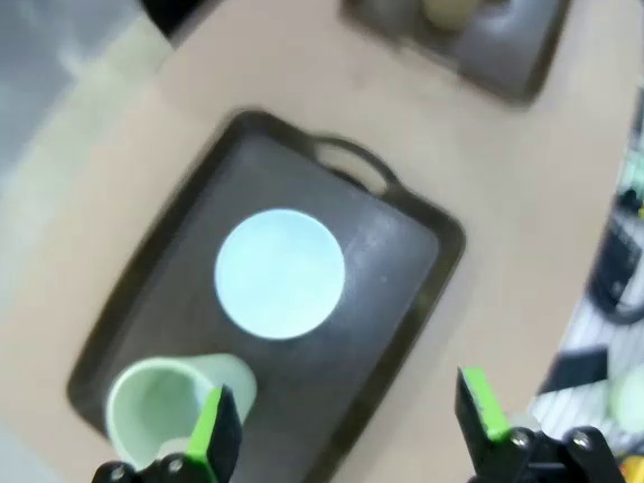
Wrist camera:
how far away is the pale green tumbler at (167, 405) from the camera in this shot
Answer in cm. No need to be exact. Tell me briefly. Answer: Approximately 31 centimeters.
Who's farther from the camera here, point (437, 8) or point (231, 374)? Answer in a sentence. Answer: Point (437, 8) is the more distant one.
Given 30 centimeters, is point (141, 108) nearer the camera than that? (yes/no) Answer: No.
